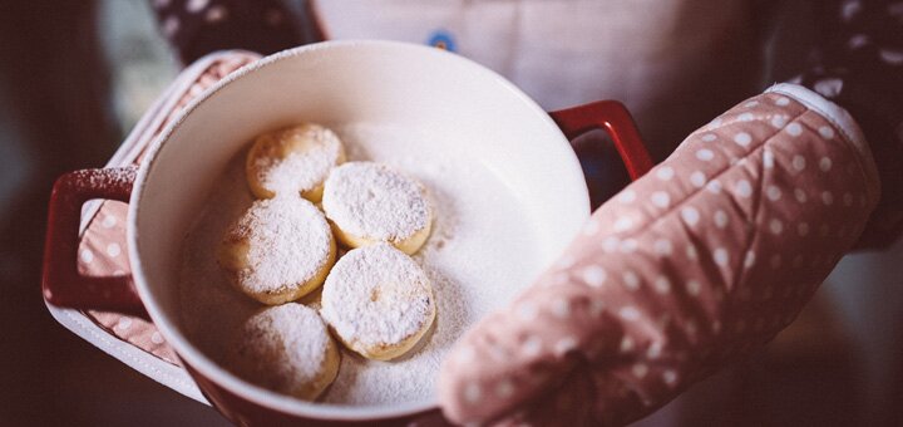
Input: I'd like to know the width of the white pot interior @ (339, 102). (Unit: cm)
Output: 25.5cm or so.
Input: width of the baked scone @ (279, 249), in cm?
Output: Around 6.1cm, I'd say.
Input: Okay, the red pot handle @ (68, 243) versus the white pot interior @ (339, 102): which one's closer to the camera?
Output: It looks like the red pot handle is nearer.
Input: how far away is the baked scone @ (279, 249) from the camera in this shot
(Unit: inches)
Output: That's 20.5in.
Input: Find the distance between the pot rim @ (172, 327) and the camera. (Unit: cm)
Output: 44.3cm or so.
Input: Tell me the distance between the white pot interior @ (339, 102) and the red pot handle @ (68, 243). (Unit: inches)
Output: ~7.3in
